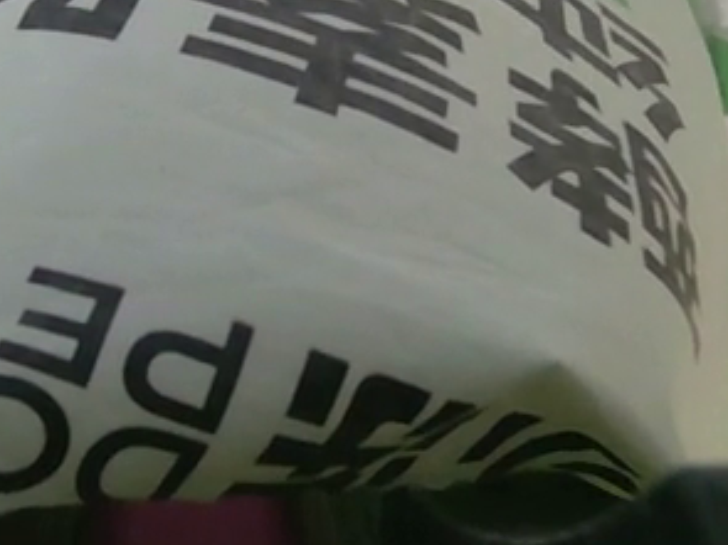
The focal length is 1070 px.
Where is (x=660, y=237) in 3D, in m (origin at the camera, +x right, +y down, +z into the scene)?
(0.027, -0.004, 0.104)

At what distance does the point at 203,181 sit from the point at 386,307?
16 mm

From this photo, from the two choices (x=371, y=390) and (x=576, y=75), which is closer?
(x=371, y=390)

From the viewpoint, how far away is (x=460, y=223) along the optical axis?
0.087m

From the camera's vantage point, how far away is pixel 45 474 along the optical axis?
7.9 centimetres

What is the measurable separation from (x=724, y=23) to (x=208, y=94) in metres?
0.202

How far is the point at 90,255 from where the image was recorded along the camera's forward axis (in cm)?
7.6

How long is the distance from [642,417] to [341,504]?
24 mm

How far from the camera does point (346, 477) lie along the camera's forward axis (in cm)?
8.3

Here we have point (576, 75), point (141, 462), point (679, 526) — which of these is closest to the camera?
point (679, 526)

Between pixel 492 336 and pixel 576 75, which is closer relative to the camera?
pixel 492 336

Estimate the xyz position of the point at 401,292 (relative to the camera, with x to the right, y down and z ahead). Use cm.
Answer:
(0.2, 0.1, 8.1)

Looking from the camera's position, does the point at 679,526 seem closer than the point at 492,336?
Yes

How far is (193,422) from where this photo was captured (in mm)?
76

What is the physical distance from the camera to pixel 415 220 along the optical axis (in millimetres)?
85

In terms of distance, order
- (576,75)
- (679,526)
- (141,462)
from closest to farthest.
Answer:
1. (679,526)
2. (141,462)
3. (576,75)

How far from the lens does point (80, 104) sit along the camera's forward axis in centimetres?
8.0

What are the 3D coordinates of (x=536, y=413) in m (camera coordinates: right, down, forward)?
(0.013, 0.010, 0.084)

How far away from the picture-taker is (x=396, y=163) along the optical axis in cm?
8.6

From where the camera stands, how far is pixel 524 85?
10.1cm

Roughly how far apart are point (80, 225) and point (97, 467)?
0.057 ft
